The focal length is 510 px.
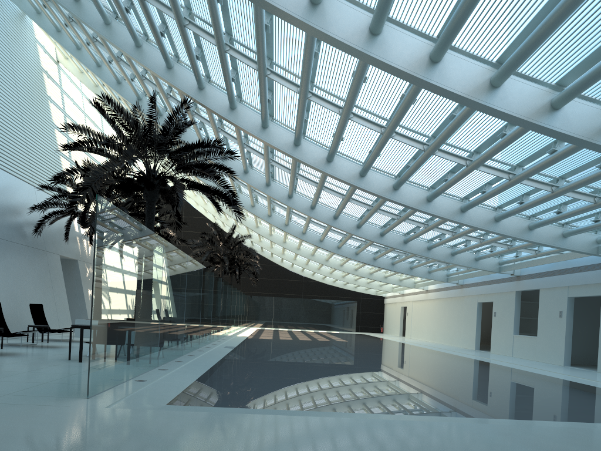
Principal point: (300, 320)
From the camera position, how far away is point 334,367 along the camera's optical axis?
12911 millimetres

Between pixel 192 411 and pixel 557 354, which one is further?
pixel 557 354

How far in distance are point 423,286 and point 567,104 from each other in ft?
75.5

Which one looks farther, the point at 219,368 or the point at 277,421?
the point at 219,368

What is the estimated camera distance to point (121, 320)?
789 centimetres

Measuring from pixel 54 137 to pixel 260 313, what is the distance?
75.1ft

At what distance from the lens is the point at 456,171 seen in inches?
475

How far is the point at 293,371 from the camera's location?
11.5m

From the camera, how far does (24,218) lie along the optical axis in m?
18.6

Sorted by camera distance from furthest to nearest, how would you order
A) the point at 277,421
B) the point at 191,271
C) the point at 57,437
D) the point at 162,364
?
the point at 191,271 > the point at 162,364 > the point at 277,421 > the point at 57,437

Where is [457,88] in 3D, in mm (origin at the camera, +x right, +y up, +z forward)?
(2280, 3364, 7430)

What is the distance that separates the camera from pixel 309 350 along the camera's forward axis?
18794 millimetres

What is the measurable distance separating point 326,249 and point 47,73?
49.7ft

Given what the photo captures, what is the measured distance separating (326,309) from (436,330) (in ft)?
47.2

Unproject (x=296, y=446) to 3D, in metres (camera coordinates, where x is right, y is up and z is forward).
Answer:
(-0.04, -1.17, 4.78)

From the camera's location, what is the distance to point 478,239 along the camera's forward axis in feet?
55.6

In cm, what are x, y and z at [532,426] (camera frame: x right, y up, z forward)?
(287, -130, 634)

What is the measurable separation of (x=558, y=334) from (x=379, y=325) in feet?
91.1

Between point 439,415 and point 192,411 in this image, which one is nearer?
point 192,411

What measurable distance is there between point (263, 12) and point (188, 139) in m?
11.7

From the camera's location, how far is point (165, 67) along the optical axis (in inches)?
523

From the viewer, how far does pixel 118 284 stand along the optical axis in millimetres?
7684

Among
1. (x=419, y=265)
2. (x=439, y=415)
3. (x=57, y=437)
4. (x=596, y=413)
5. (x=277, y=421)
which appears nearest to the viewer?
(x=57, y=437)
